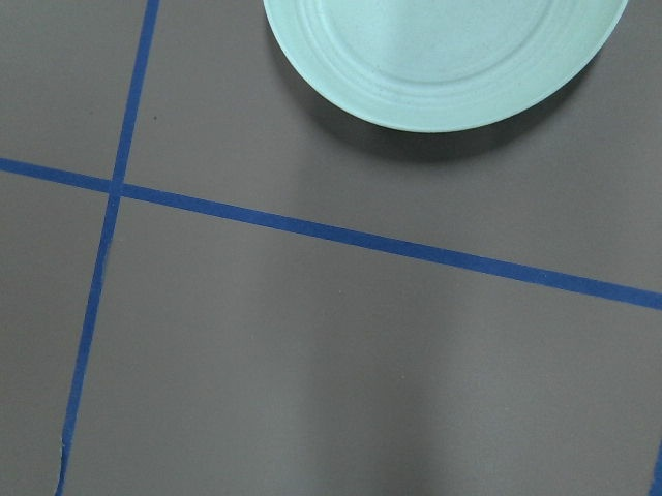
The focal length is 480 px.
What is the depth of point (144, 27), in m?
0.360
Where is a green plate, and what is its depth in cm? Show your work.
Position in the image: (424, 66)
Endpoints: (294, 66), (583, 66)
Span in pixels = 583 - 294 = 289 px
Physical span ≈ 17.3 cm
Depth = focal length × physical span / span in pixels = 480 × 17.3 / 289 = 28.7 cm
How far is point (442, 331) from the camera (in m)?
0.322
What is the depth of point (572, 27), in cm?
29.0
